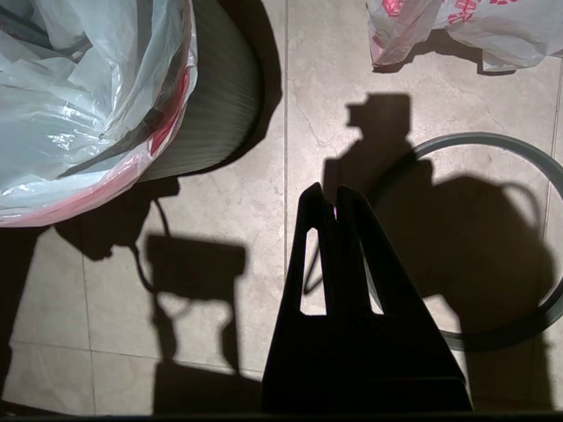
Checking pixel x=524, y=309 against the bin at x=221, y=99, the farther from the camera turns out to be pixel x=524, y=309.
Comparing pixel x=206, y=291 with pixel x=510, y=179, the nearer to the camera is pixel x=510, y=179.
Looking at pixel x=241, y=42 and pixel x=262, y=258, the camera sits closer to pixel x=241, y=42.
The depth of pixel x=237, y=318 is twenty-one inches.
